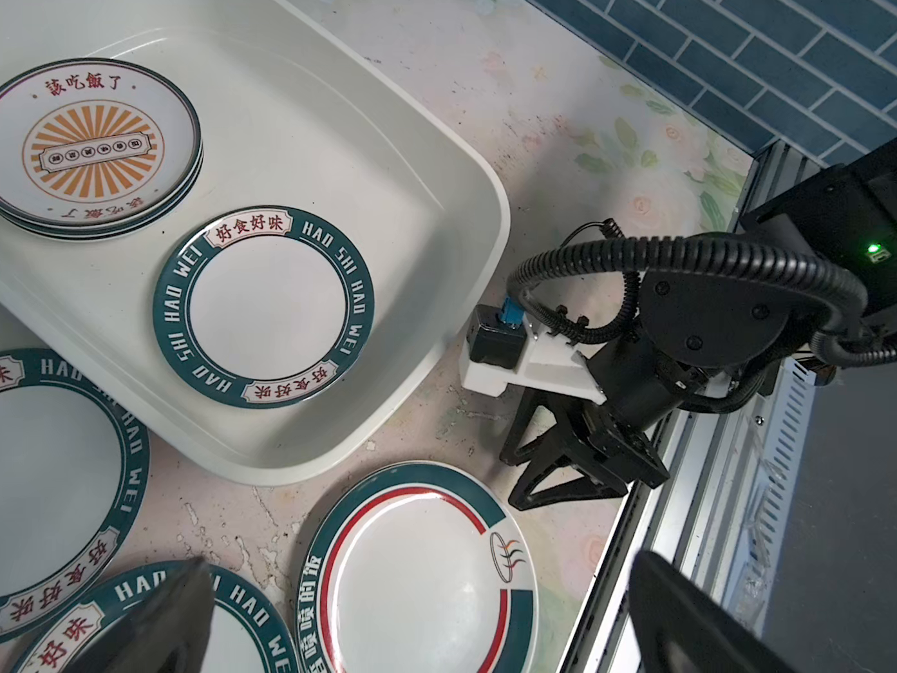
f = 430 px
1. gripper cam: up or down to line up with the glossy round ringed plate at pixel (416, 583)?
Down.
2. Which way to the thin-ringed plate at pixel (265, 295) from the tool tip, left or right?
Left.
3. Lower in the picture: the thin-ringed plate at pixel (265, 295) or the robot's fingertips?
The robot's fingertips are lower in the picture.
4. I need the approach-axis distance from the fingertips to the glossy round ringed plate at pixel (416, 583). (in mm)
155 millimeters.
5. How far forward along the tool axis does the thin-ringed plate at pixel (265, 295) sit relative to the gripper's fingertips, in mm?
298 millimeters.
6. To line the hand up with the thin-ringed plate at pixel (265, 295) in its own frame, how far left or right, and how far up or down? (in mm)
You'd move 133 millimeters to the left and 67 millimeters down.
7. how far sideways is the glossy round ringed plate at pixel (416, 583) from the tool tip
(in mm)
Right: 1 millimeter.
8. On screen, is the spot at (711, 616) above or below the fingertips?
The spot at (711, 616) appears below the fingertips in the photo.
